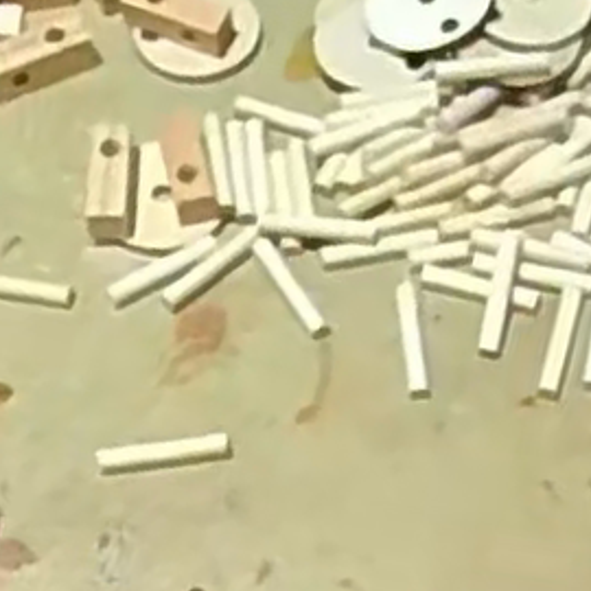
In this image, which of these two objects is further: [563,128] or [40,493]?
[563,128]

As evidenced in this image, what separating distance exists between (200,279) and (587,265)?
9.6 centimetres

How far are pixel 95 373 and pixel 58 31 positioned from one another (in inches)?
3.97

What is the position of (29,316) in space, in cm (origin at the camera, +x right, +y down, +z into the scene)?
(-6.6, 0.5, 37.7)

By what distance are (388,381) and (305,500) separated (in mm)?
37

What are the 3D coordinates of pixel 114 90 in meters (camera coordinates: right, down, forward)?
(-0.048, -0.054, 0.411)

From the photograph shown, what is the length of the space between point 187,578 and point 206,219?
9.5cm

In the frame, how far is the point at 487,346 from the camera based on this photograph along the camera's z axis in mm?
367

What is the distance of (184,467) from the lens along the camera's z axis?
0.354 m

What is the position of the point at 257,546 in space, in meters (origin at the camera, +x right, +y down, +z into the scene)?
(-0.009, 0.057, 0.343)

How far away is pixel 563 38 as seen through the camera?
1.328ft

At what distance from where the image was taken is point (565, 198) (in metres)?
0.387

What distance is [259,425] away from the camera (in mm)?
360

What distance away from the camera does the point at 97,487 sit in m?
0.351

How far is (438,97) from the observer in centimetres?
39.8

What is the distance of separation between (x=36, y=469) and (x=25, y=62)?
11.7cm

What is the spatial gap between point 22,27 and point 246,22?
0.197ft

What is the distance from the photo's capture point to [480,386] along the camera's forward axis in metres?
0.363

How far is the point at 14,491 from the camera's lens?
0.351 metres
